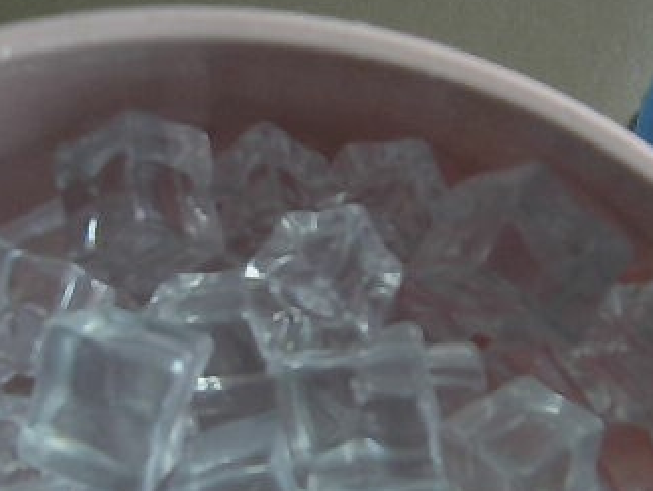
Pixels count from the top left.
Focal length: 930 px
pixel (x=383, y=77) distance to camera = 11.9 cm
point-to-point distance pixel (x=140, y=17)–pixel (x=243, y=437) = 7.5 cm
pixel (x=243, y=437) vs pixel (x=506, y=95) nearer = pixel (x=506, y=95)
